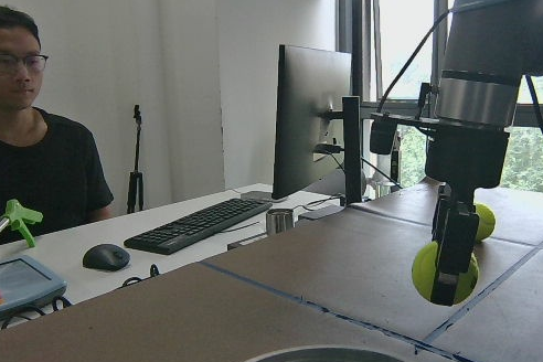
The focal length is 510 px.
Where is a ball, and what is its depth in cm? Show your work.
Position in the image: (487, 217)
Opposite edges: (484, 204), (485, 237)
Size in the image = sqrt((485 - 484)**2 + (237 - 204)**2) = 33 px
Physical size ~ 5.6 cm
Depth = focal length * physical size / size in the image = 510 * 5.6 / 33 = 86.5 cm
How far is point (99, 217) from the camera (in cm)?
157.8
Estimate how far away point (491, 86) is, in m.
0.416
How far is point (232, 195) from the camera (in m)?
1.658
